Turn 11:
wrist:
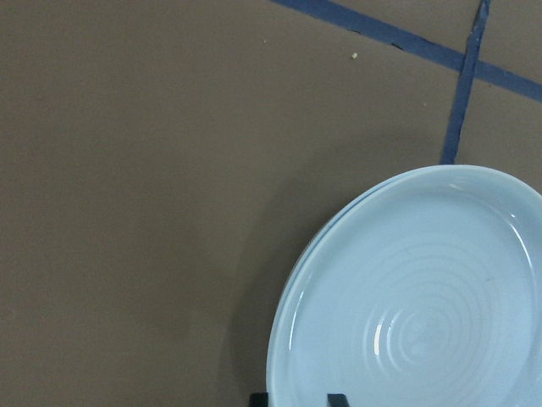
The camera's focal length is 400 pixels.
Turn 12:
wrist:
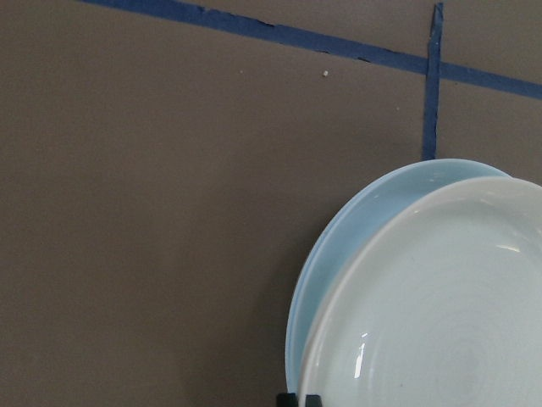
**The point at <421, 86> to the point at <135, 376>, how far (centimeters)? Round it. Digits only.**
20

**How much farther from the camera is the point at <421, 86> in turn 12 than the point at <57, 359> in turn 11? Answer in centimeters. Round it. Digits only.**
6

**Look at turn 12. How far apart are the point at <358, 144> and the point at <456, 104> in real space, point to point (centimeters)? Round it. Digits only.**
7

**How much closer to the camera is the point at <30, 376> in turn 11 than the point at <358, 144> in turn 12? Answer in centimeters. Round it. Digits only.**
5

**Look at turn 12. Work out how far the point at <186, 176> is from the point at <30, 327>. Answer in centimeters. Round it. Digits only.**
9

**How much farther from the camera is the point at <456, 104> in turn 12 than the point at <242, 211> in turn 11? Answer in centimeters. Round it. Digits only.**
5

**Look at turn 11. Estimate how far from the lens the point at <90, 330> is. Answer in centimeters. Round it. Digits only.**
17

